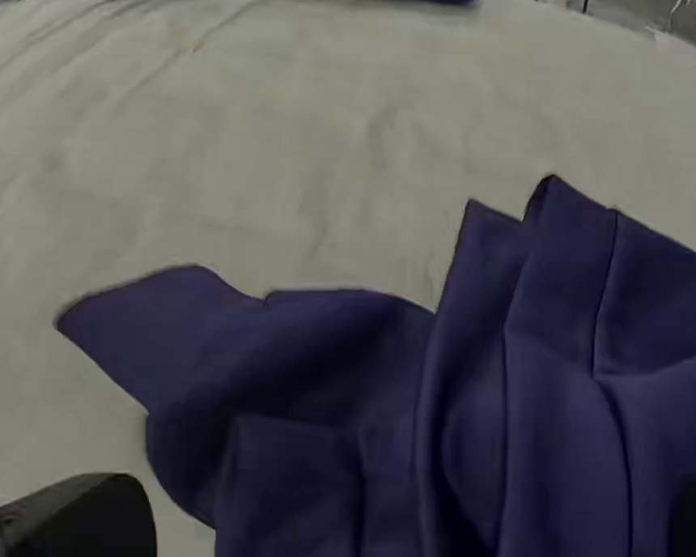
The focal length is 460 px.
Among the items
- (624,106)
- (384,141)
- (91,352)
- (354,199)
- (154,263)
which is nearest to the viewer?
(91,352)

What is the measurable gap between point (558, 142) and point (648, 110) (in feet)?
0.659

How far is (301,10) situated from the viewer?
52.3cm

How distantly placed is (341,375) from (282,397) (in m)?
0.029

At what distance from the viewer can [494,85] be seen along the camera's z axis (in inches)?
16.40

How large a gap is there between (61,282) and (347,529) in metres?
0.201

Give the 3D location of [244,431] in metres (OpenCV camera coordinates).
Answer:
(-0.043, 0.062, 0.179)

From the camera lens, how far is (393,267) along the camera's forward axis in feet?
0.832

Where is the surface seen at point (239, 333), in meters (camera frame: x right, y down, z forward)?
(-0.050, 0.025, 0.208)

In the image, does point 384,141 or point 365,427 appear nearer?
point 365,427

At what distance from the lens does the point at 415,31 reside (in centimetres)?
49.8

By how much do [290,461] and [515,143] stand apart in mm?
297

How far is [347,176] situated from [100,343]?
183 mm

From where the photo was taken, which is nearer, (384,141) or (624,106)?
(384,141)

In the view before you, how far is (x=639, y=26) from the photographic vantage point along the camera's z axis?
2.622 meters

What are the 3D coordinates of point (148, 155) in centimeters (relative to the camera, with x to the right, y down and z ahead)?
(-14.6, -8.6, 30.9)

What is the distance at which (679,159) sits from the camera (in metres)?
0.364

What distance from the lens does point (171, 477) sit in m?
0.170

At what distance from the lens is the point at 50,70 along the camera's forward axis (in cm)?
40.8

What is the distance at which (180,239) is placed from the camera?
0.850ft

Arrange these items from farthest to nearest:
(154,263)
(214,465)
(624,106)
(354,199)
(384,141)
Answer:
(624,106), (384,141), (354,199), (154,263), (214,465)

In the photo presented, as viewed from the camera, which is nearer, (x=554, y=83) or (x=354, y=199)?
(x=354, y=199)

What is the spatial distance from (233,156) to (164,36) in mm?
276
